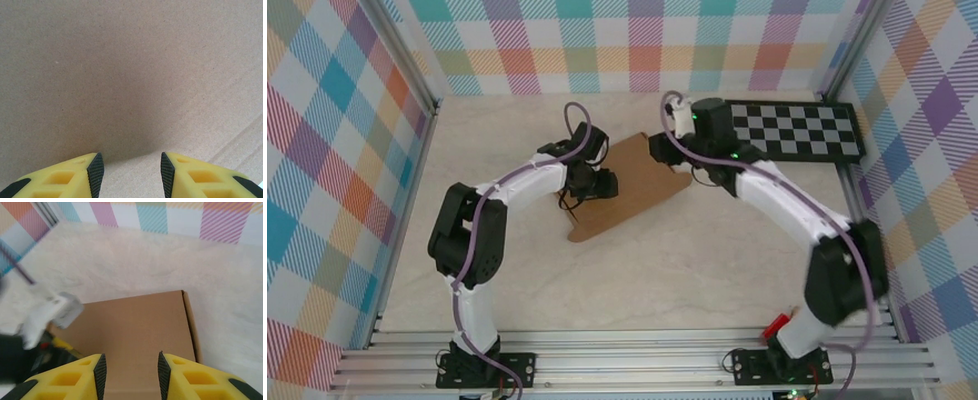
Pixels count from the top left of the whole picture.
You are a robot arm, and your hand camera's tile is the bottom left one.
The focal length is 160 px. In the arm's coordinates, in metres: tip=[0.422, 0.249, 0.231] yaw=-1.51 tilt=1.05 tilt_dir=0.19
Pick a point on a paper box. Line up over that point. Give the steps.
Paper box: pixel (131, 319)
Going straight down, the gripper lands at: (161, 391)
Offset right in the picture ≈ -0.037 m
Offset up in the picture ≈ 0.109 m
Picture right, in the arm's axes = (cos(yaw), sin(yaw)) = (cos(-1.51), sin(-1.51)) = (0.061, -0.998)
Picture up, in the arm's axes = (-sin(yaw), cos(yaw)) = (0.998, 0.061)
Move = offset right · picture right + offset up · picture up = -0.037 · (0.061, -0.998) + 0.109 · (0.998, 0.061) = (0.107, 0.044) m
Goal = tip + move = (0.422, 0.249) + (0.107, 0.044) = (0.529, 0.293) m
Distance to move = √(0.107² + 0.044²) = 0.116 m
Lined up before the move (within 0.02 m)? 0.116 ≥ 0.02, so no
